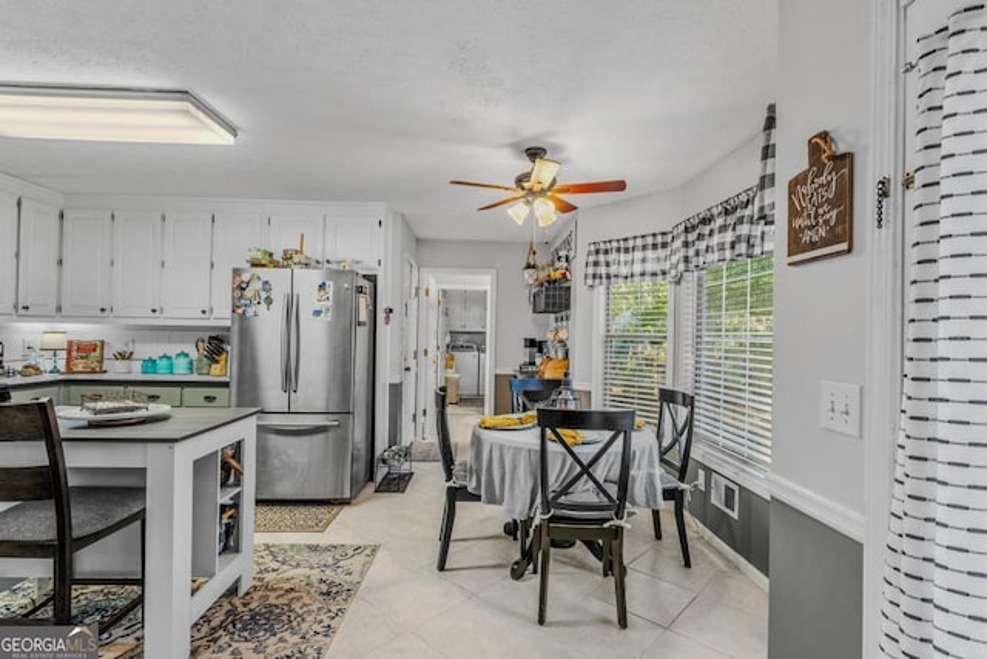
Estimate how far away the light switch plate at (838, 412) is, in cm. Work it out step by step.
Opposite edges: (841, 382), (841, 433)
Real span ≈ 11.5 cm
Span in the image = 433 − 382 = 51 px
Focal length ≈ 490 px
Depth = focal length × real span ÷ span in the image = 490 × 11.5 ÷ 51 = 110.5 cm
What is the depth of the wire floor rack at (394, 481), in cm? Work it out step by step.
Opposite edges: (374, 491), (413, 473)
Real span ≈ 37.7 cm
Span in the image = √((413 − 374)² + (491 − 473)²) = 43 px
Depth = focal length × real span ÷ span in the image = 490 × 37.7 ÷ 43 = 429.6 cm
